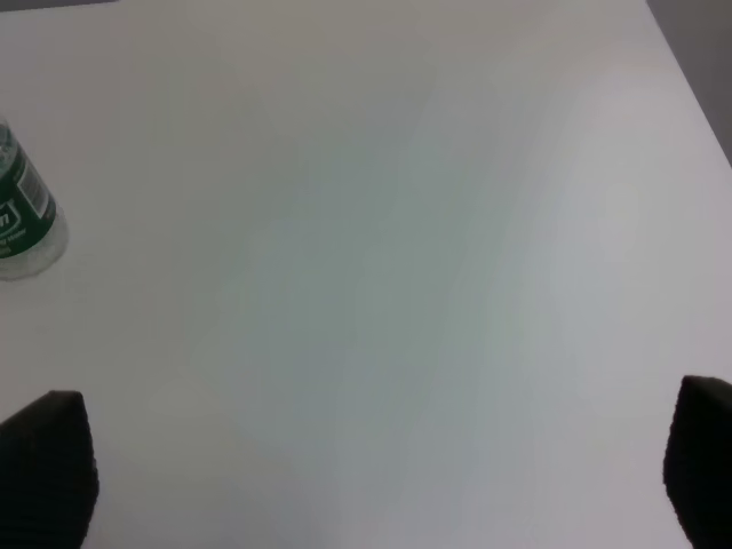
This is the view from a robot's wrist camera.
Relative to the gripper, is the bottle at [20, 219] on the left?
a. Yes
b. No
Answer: a
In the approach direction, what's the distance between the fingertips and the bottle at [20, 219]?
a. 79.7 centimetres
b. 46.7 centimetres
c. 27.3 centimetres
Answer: c
